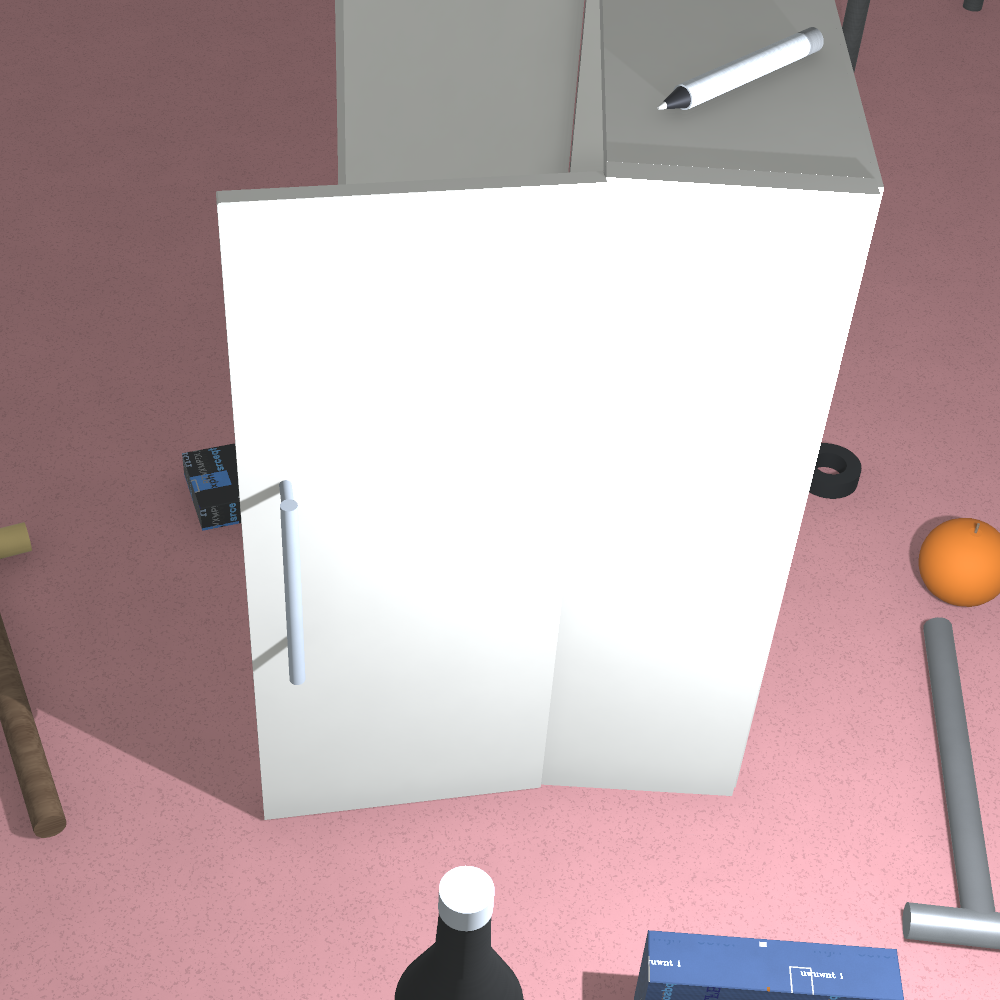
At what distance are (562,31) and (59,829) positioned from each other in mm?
751

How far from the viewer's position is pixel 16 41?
214.9 cm

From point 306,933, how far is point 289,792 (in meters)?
0.11

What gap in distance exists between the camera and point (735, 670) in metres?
1.19

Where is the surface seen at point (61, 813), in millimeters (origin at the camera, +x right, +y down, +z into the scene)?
(-333, 238, 1223)

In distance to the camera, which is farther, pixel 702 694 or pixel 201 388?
pixel 201 388

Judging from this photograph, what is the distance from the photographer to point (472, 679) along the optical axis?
118.0 centimetres

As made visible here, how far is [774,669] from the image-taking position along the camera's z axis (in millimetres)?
1396

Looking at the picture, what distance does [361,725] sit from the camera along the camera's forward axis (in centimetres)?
119.3

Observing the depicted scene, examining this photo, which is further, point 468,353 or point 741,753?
point 741,753

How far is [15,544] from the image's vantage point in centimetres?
143.2

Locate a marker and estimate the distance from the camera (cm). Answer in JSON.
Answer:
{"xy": [744, 70], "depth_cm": 98.9}

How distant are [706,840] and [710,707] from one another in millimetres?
116

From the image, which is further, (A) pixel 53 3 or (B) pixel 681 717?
(A) pixel 53 3

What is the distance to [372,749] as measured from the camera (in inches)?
47.81

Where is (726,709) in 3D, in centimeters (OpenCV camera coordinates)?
(17.2, 15.9, 122.2)

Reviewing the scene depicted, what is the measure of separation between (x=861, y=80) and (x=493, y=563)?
1.35 meters

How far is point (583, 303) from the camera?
0.96 meters
